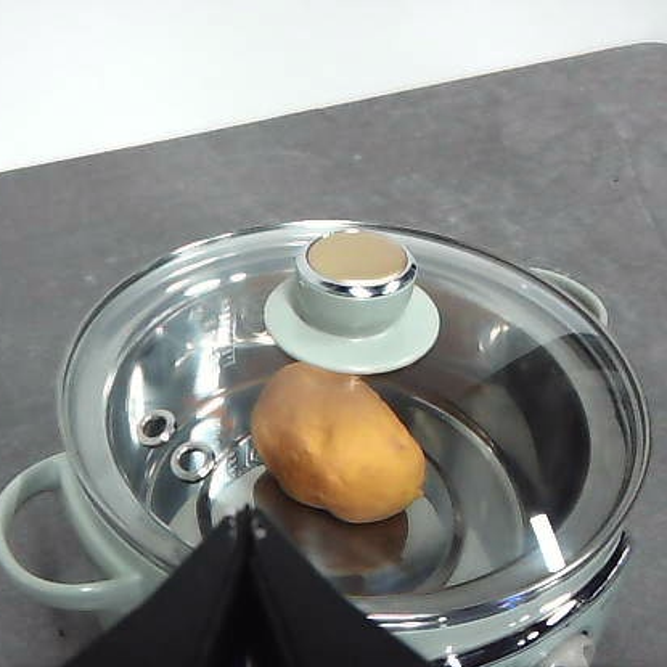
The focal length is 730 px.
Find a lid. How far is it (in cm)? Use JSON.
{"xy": [524, 410], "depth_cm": 35.9}
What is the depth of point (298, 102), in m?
0.832
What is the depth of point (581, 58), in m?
0.953
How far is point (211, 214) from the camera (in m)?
0.674
